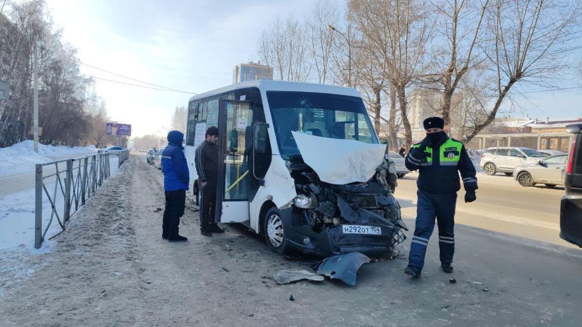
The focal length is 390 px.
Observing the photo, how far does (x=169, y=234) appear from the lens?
628 centimetres

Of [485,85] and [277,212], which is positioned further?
[485,85]

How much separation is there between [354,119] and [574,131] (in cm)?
296

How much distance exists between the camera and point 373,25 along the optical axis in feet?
83.9

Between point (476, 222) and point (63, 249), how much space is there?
7669 millimetres

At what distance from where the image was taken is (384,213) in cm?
519

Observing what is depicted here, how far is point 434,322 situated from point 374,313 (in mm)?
531

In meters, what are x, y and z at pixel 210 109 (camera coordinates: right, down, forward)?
(-1.79, -1.20, 8.61)

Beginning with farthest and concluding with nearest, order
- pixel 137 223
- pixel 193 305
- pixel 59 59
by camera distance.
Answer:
pixel 59 59 > pixel 137 223 > pixel 193 305

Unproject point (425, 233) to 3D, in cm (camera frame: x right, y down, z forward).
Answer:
(164, 85, 474)

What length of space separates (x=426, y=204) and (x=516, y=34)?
2093 cm

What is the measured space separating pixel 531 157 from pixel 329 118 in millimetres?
19511

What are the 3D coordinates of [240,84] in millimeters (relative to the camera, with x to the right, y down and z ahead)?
(-897, -1407, 6930)

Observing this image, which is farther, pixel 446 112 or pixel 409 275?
pixel 446 112

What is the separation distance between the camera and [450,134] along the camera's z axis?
2803cm

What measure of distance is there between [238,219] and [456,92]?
847 inches

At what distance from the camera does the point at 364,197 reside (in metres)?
5.17

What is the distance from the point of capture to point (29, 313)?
11.2ft

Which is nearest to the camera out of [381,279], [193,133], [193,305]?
[193,305]

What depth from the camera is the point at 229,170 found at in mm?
6395

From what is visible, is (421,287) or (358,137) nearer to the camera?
(421,287)

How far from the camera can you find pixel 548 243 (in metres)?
6.57

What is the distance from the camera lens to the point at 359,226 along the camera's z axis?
16.2 feet
